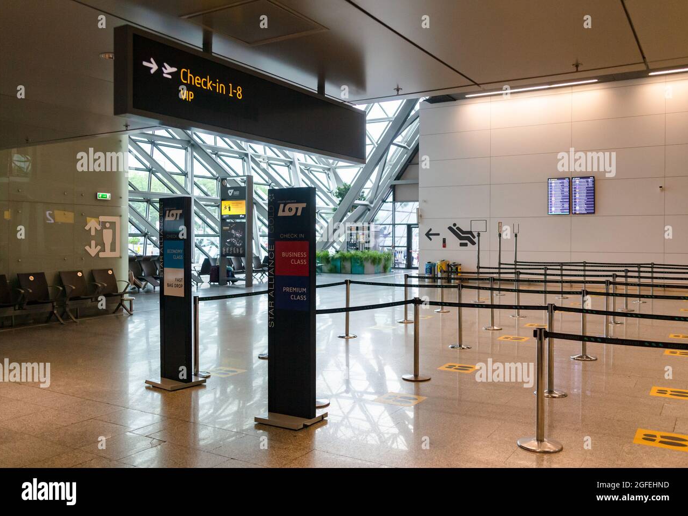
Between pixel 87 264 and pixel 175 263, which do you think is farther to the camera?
pixel 87 264

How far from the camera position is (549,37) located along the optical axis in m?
5.13

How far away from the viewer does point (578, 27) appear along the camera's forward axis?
489 cm

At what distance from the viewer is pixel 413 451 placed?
15.1ft

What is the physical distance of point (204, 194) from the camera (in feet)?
83.4

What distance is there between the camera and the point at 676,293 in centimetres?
1780

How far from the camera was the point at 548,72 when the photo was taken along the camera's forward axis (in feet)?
20.2

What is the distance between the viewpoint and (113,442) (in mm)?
4915

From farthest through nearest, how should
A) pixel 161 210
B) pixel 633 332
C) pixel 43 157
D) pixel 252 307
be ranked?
1. pixel 252 307
2. pixel 43 157
3. pixel 633 332
4. pixel 161 210

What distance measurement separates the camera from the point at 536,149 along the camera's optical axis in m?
20.8

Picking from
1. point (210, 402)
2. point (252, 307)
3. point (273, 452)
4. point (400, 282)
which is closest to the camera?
point (273, 452)

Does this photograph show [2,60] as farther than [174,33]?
Yes

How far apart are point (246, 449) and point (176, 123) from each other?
2.77 meters

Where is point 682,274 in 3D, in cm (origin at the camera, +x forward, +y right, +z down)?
(1727, 1044, 51)

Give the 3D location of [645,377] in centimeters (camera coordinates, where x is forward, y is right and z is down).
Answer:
(711, 382, 151)

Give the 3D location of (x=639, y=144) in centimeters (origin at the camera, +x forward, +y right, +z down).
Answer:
(1913, 1009, -388)

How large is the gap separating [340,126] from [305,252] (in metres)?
2.10

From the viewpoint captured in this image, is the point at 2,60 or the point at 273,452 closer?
the point at 273,452

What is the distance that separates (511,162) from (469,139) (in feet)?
6.44

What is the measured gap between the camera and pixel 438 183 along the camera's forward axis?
22.9 metres

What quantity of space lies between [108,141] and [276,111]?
9.76 m

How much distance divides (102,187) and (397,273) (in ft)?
53.5

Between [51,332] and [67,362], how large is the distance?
10.4 feet
